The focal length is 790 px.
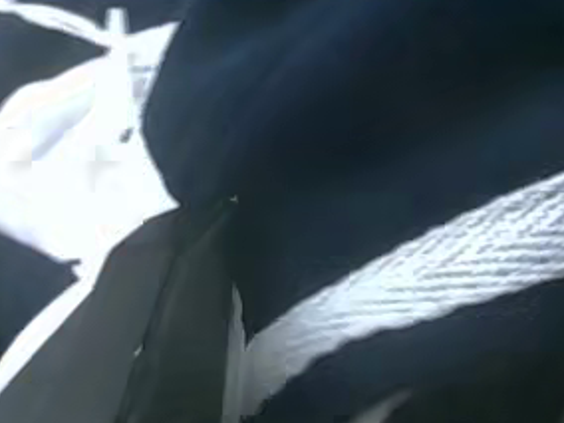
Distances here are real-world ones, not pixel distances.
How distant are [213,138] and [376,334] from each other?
3.0 cm

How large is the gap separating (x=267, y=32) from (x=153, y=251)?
0.03 m

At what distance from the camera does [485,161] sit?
0.08 m

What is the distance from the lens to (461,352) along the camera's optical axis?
0.248 ft

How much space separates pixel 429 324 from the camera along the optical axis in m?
0.08

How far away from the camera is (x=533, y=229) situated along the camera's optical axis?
0.240 ft

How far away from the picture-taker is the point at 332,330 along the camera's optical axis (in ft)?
0.27

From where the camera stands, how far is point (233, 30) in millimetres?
98

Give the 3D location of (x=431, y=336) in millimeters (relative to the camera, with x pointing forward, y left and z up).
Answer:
(76, -15, -12)

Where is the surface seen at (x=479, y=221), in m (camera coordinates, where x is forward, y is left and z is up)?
(0.075, -0.019, -0.001)

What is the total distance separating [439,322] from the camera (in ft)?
0.25

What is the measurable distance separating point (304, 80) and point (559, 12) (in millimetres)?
27

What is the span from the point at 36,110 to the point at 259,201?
0.298ft

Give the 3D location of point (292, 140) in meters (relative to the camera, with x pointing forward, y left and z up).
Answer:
(0.087, -0.001, 0.008)

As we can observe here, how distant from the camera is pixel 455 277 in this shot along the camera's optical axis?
0.246 feet

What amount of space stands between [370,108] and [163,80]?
0.04 meters

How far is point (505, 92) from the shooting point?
0.252 ft
